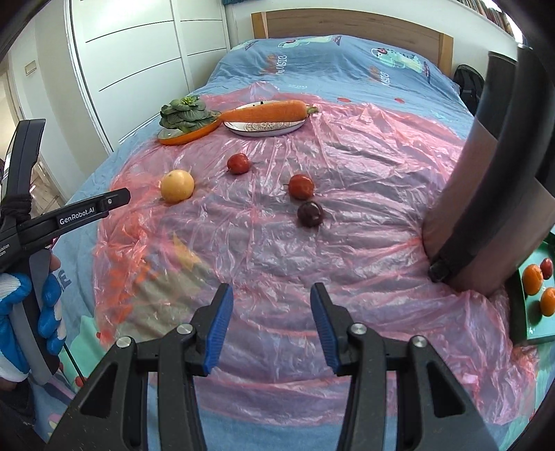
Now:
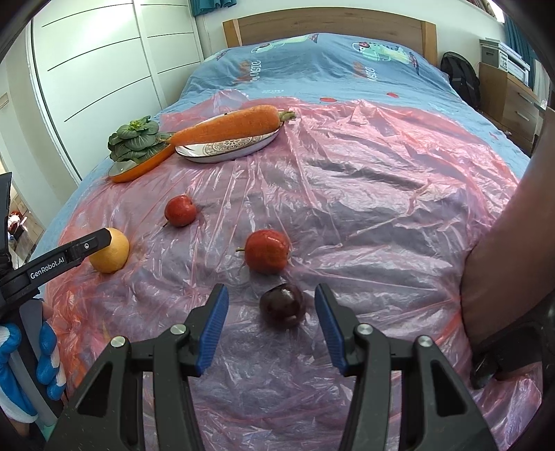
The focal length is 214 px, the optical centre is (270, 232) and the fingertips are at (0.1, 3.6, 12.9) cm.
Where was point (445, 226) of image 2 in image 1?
[412, 188]
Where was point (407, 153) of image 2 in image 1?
[396, 145]
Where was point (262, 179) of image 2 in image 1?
[295, 150]
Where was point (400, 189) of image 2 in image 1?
[384, 165]
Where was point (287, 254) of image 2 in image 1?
[313, 190]
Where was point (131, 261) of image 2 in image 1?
[198, 193]
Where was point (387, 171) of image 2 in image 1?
[378, 153]
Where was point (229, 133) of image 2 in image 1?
[268, 117]
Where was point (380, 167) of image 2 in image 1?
[374, 151]
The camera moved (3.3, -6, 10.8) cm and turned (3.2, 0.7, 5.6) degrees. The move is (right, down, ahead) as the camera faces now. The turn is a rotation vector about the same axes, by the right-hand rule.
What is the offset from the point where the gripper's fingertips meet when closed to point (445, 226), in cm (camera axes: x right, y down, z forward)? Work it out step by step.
Same point in image 1: (412, 188)
Lens distortion: too large to triangulate
Estimated depth ≈ 14.0 cm
Right of the camera ≈ 15.2 cm
Down from the camera ≈ -0.6 cm
Offset = (right, down, depth) − fingertips = (15.2, -0.6, 14.0) − (0.1, 3.6, 12.9) = (15.1, -4.2, 1.1) cm
Between the fingers? no
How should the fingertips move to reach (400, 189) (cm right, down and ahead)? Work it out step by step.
Same point in image 1: (384, 165)
Lens distortion: too large to triangulate
Estimated depth ≈ 17.2 cm
Right of the camera ≈ 12.2 cm
Down from the camera ≈ -4.0 cm
Offset = (right, down, depth) − fingertips = (12.2, -4.0, 17.2) − (0.1, 3.6, 12.9) = (12.1, -7.6, 4.3) cm
Between the fingers? no
